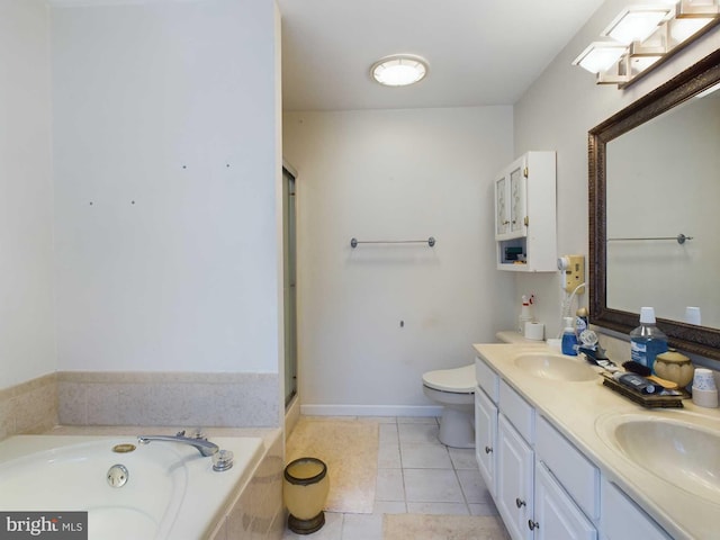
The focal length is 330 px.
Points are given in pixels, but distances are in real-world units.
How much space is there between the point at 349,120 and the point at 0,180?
204 centimetres

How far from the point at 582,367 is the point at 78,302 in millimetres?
2315

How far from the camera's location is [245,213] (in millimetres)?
1557

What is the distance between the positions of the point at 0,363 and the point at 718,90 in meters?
2.73

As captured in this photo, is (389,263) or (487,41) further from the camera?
(389,263)

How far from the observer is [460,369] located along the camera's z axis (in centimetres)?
242

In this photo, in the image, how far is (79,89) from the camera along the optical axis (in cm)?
158

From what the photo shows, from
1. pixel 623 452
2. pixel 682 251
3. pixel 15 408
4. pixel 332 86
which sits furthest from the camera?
pixel 332 86

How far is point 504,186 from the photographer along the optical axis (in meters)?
2.28

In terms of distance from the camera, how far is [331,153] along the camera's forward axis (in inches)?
104

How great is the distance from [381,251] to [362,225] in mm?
254

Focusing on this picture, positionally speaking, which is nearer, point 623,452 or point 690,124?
point 623,452

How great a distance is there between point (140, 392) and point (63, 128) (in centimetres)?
129

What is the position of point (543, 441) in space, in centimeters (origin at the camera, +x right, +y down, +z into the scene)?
(59, 55, 107)

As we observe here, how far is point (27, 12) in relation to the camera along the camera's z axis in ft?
4.83

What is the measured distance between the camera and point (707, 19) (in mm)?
1037

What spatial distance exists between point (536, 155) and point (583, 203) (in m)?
0.43

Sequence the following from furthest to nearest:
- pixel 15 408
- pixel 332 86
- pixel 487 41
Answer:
1. pixel 332 86
2. pixel 487 41
3. pixel 15 408

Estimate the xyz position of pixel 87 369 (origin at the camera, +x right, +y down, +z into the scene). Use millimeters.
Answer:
(-1301, 475, 1596)

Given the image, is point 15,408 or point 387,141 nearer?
point 15,408

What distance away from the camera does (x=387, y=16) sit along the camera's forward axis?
162 cm

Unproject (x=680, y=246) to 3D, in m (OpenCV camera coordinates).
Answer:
(1.10, -0.08, 1.15)

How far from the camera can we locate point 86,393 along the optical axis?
1590 millimetres
